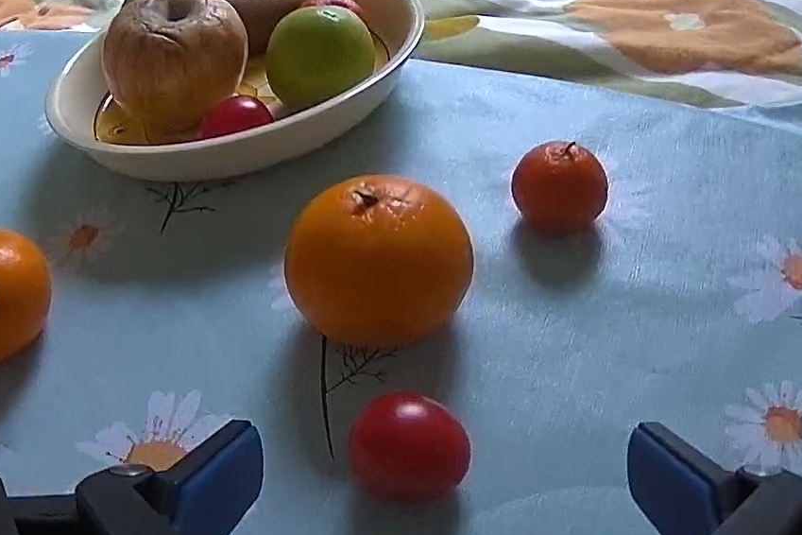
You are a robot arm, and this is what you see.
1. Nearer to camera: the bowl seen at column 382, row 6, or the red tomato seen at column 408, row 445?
The red tomato
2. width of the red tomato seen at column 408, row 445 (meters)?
0.03 meters
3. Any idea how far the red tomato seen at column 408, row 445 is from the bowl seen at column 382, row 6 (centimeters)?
27 centimeters
